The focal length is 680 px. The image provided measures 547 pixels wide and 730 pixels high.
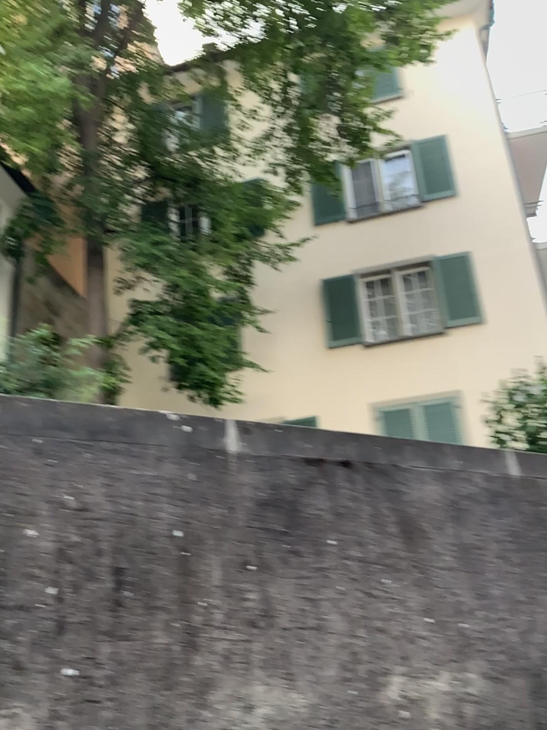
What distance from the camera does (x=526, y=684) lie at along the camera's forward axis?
119 inches

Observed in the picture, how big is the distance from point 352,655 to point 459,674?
0.56 meters

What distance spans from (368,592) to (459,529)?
0.69 m

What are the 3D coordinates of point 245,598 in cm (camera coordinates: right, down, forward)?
(-11, 86, 250)

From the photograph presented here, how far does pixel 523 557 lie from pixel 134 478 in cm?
206

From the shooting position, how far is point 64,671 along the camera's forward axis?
6.83 feet

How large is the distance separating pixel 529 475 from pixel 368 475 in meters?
1.17

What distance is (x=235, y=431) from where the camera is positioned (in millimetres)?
2814

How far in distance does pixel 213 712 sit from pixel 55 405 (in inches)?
46.4

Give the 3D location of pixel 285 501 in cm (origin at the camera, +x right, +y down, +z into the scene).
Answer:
(5, 56, 281)

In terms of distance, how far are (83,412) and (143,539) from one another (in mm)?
507

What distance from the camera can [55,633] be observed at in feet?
6.95

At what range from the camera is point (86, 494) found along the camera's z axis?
7.77 ft

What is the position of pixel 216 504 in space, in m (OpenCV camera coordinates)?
(-0.22, 0.54, 2.62)

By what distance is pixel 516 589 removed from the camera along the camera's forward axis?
3.27 metres

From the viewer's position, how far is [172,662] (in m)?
2.26

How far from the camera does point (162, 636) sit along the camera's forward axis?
228cm

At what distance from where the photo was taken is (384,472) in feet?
10.4
